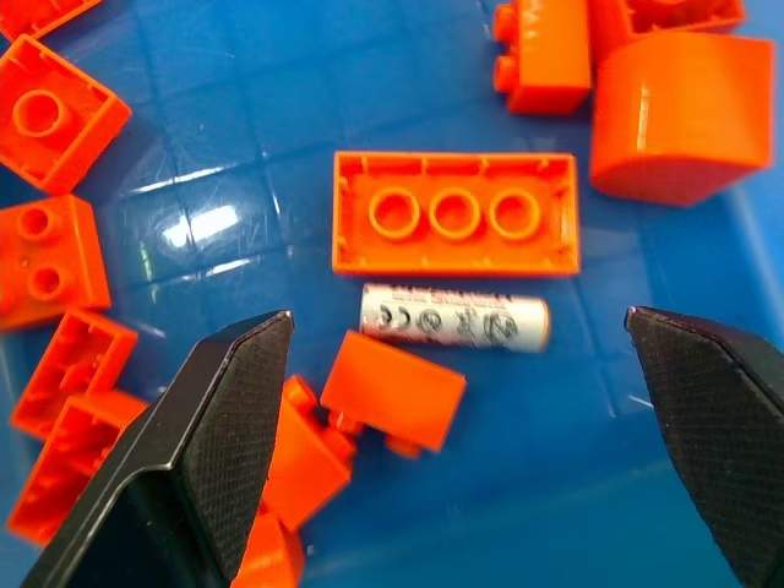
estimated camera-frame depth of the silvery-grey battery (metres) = 0.121
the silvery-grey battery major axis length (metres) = 0.048
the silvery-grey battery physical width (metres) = 0.013
